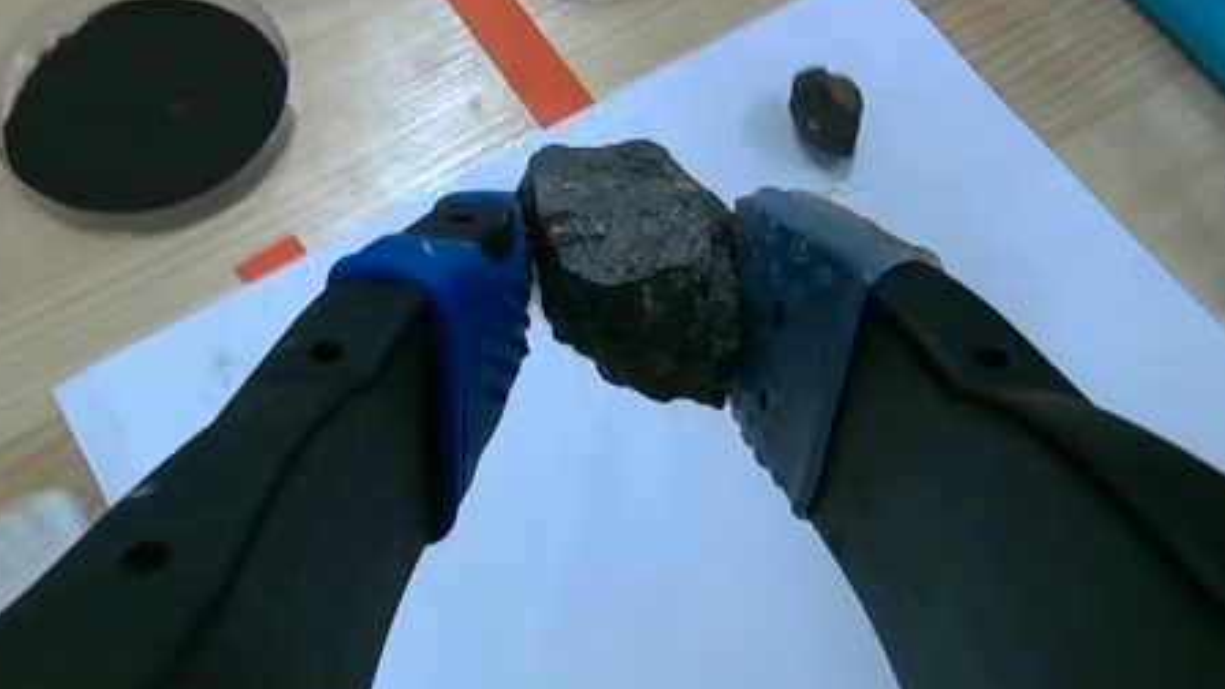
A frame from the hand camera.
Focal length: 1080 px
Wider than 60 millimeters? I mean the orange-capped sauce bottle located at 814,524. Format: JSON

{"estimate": null}

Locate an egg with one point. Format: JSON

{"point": null}

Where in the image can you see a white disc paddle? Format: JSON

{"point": null}

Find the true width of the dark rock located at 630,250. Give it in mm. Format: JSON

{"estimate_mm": 28}

